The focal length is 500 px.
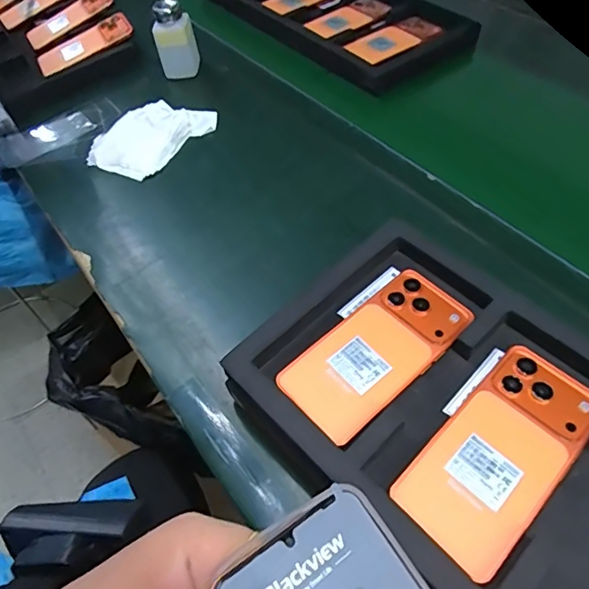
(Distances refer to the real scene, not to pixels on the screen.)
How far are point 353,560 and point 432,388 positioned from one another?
21.0cm

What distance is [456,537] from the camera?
33.2 centimetres

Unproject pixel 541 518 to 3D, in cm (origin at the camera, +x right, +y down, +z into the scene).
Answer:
(16.0, 14.5, 33.5)

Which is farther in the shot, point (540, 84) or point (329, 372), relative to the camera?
point (540, 84)

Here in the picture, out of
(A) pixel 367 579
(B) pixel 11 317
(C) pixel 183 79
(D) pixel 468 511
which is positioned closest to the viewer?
(A) pixel 367 579

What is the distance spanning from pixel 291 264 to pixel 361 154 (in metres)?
0.20

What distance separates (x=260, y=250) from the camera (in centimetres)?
56.1

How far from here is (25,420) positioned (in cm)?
126.2

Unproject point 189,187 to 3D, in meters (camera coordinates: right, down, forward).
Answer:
(-0.134, -0.137, 0.626)

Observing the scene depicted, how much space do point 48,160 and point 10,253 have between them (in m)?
0.31

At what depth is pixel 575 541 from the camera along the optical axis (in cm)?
33.1

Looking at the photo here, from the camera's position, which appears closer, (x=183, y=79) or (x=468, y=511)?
(x=468, y=511)

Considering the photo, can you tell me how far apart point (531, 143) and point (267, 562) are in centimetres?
80.3

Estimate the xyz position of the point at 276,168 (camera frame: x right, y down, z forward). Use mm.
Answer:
(-23, -164, 638)

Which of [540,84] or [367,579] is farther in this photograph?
[540,84]

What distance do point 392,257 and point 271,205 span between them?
0.19 meters

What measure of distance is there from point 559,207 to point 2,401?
52.51 inches

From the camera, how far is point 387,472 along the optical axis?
358 millimetres

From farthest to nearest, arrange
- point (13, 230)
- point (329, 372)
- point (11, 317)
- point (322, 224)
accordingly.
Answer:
point (11, 317) → point (13, 230) → point (322, 224) → point (329, 372)

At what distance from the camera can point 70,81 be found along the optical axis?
77.7cm

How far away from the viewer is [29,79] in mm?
784

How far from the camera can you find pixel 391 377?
39.8 centimetres

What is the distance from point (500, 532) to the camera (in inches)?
13.04
